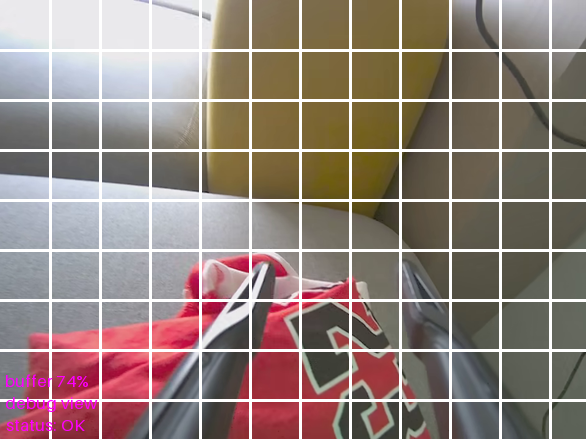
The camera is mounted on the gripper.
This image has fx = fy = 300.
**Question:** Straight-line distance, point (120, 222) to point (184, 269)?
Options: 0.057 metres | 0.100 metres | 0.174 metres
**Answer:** 0.100 metres

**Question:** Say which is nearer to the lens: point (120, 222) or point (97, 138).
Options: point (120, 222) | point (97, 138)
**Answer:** point (120, 222)

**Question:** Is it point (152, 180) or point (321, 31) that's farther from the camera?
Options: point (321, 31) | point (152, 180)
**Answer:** point (152, 180)

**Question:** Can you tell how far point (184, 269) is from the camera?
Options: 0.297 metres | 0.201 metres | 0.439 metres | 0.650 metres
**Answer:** 0.297 metres

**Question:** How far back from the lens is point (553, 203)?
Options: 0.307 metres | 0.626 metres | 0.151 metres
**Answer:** 0.307 metres

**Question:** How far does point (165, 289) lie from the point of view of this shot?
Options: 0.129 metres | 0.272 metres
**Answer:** 0.272 metres

